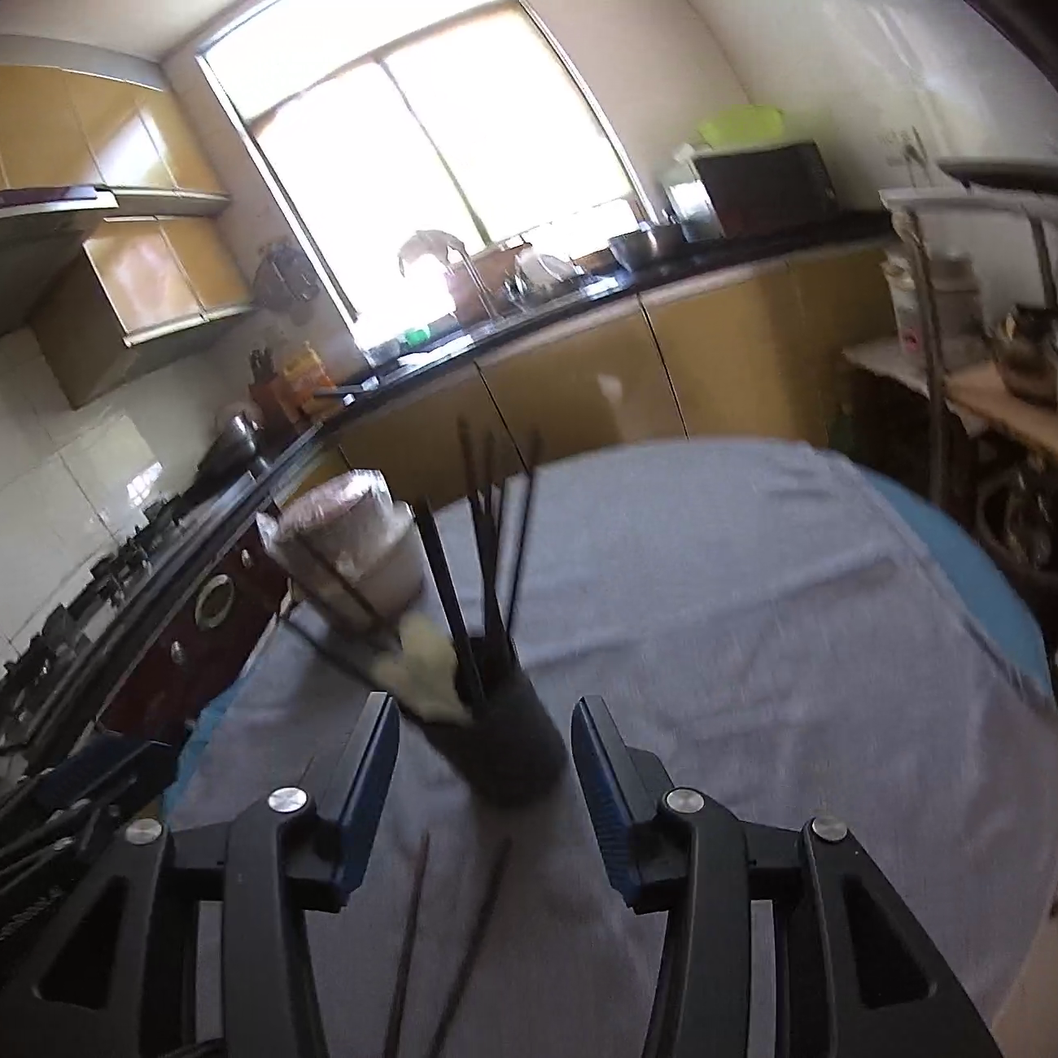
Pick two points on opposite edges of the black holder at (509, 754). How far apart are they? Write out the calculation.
True span ≈ 7.0 cm
Opposite edges: (453, 767), (535, 692)
Span in pixels = sqrt((535 - 453)^2 + (767 - 692)^2) = 111 px
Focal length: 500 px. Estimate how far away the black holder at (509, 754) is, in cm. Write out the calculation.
Distance from the camera = focal length * true span / span in pixels = 500 * 7.0 / 111 = 31.5 cm
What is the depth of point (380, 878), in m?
0.311
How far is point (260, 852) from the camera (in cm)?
6.6
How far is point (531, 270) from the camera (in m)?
1.193
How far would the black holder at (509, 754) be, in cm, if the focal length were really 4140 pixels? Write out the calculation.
Distance from the camera = focal length * true span / span in pixels = 4140 * 7.0 / 111 = 261.1 cm
